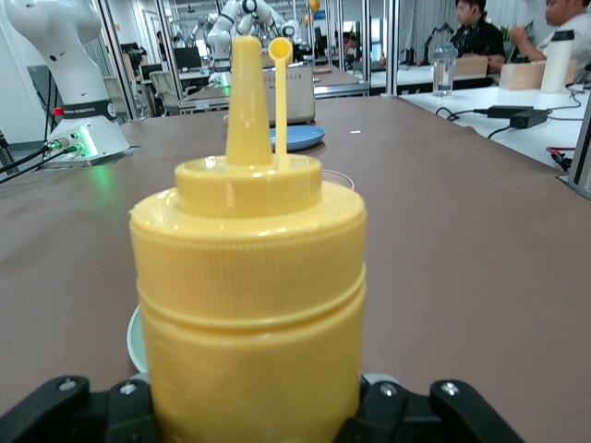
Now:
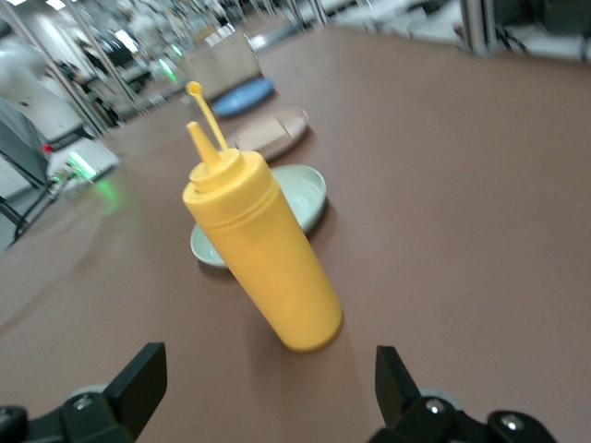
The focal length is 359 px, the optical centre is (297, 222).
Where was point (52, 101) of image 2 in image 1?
[85, 66]
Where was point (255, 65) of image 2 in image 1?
[311, 111]
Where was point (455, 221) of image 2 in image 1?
out of view
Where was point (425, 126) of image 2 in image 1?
[511, 269]
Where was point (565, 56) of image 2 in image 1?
out of view
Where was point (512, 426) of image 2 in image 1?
on the gripper
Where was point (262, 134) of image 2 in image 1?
hidden
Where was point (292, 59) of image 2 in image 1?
[351, 118]
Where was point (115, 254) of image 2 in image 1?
[48, 271]
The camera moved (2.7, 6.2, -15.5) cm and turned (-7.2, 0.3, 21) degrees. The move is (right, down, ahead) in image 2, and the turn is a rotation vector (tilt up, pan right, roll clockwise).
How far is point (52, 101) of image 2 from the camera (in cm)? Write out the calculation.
In image 1: (85, 66)
Lens distortion: small
Corrected for the turn = (85, 66) rotated by (7.2, -0.3, -21) degrees = (19, 104)
Shift in x = 19 - 52 = -33 px
Pixels from centre = 19 - 297 = -278 px
Depth = (focal length * move right - pixels from centre * move ahead) / shift = (359 * 2.7 - (-278) * (-15.5)) / (-33) = (969.3 - 4309) / (-33) = -3339.7 / (-33) = 101.2 cm
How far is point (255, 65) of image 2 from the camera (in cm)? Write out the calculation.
In image 1: (311, 111)
Lens distortion: small
Corrected for the turn = (311, 111) rotated by (7.2, -0.3, -21) degrees = (259, 63)
Shift in x = 259 - 255 = 4 px, too small to triangulate
Depth: about 123.5 cm
